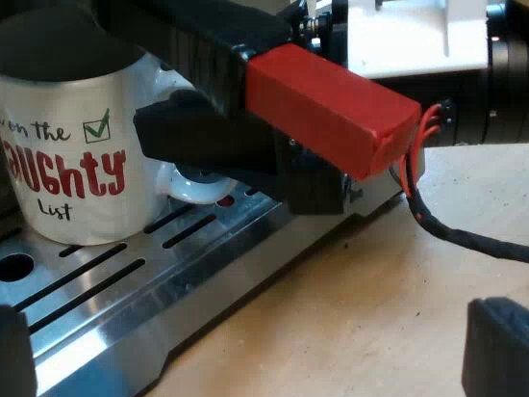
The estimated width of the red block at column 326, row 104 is 0.9 inches.
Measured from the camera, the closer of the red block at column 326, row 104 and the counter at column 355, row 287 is the red block.
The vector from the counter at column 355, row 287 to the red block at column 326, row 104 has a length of 9.0 inches.
